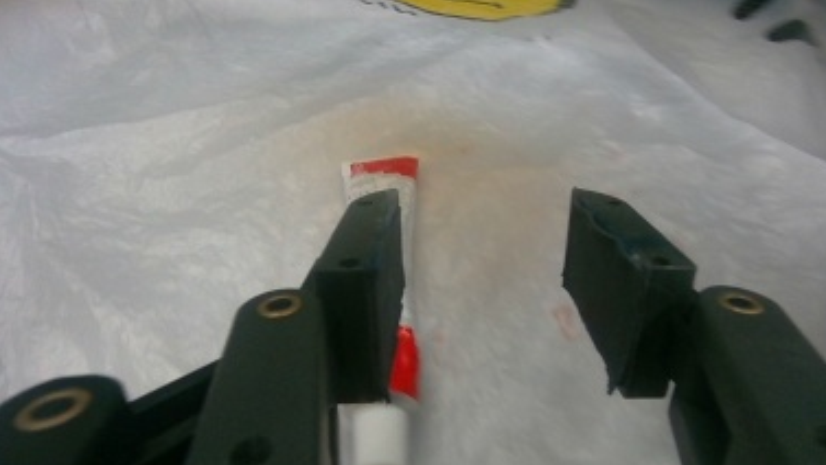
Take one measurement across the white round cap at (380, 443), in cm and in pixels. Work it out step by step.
Physical span ≈ 1.4 cm
Edge pixels: (356, 443), (406, 443)
Apparent span = 406 - 356 = 50 px
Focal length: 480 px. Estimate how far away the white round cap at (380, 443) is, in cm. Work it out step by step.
Distance from the camera = focal length * physical span / apparent span = 480 * 1.4 / 50 = 13.4 cm
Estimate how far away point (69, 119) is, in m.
0.202
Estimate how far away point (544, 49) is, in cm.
28.3
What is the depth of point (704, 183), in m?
0.223
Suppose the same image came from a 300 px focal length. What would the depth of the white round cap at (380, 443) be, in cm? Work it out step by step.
Distance from the camera = focal length * physical span / apparent span = 300 * 1.4 / 50 = 8.4 cm
